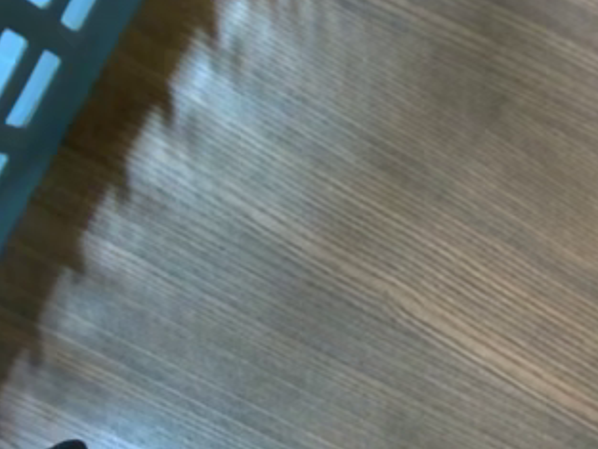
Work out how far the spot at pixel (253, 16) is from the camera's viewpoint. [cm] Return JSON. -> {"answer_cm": 26.6}
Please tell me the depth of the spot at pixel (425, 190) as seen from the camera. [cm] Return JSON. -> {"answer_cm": 24.9}
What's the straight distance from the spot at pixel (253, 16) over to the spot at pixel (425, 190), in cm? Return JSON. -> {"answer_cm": 10.0}
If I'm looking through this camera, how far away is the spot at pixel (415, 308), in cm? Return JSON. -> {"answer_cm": 24.7}
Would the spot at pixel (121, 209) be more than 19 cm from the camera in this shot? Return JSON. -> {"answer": true}
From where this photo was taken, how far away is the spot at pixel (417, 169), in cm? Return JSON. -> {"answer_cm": 25.0}
